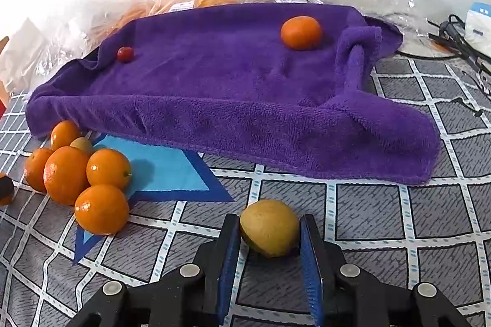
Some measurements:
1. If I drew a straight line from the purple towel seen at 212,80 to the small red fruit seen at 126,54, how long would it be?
About 15.7 centimetres.
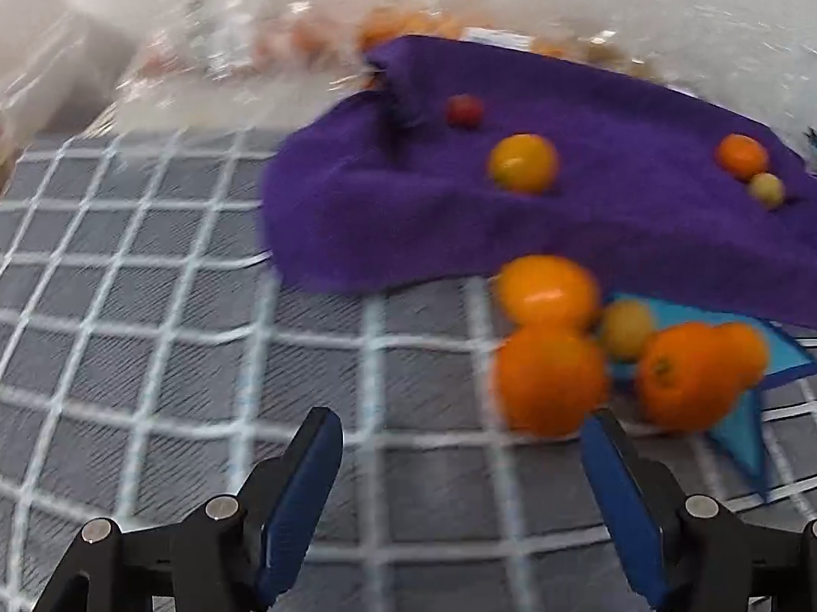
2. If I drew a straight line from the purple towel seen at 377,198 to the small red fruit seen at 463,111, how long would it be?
About 12.8 centimetres.
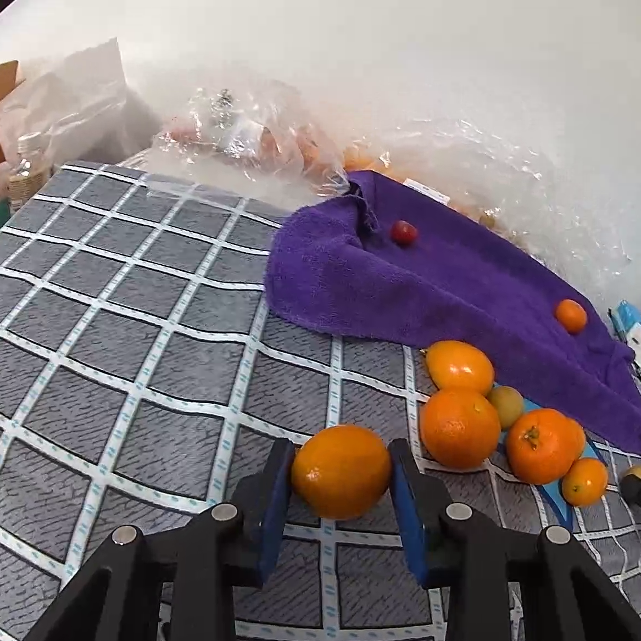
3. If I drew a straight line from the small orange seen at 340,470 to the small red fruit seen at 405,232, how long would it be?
About 22.5 centimetres.
